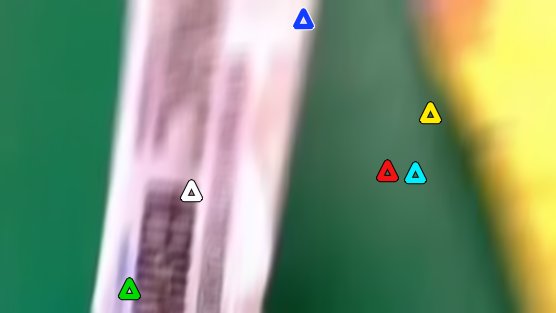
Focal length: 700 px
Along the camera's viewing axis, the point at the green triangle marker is 10.6 centimetres out.
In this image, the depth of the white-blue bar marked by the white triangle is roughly 10.8 centimetres.
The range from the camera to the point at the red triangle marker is 12.0 centimetres.
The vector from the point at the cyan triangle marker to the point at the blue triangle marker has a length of 3.2 centimetres.
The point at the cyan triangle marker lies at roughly 12.0 centimetres from the camera.
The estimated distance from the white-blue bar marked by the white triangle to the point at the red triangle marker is 3.4 centimetres.
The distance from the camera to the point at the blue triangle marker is 11.2 centimetres.
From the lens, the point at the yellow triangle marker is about 12.1 centimetres away.
